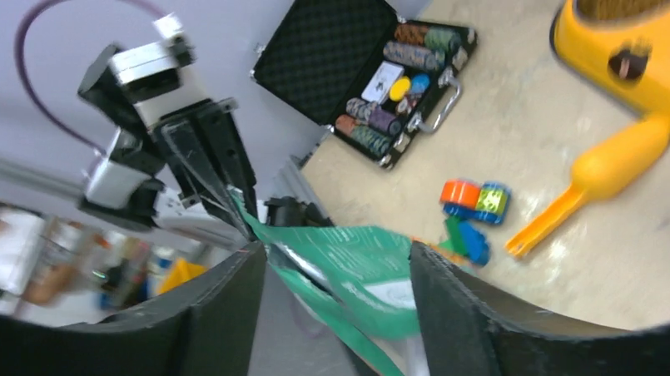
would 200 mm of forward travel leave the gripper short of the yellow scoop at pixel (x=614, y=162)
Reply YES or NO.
YES
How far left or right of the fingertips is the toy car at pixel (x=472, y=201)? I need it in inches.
Close to 7.5 in to the right.
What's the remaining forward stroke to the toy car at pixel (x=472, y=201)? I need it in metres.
The toy car at pixel (x=472, y=201) is 0.274 m ahead.
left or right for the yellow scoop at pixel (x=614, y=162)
My answer: right.
